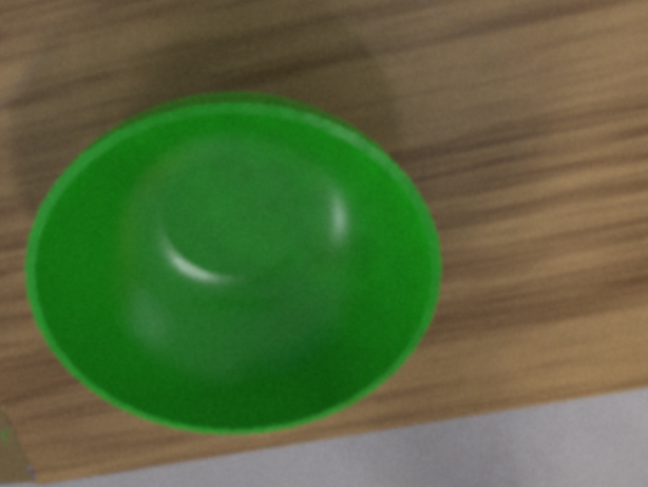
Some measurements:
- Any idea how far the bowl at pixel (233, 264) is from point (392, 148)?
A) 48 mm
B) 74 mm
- B
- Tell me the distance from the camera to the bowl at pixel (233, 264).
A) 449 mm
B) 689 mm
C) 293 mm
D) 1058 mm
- C
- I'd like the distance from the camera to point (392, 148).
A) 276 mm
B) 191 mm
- A
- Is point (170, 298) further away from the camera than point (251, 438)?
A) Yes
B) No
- B
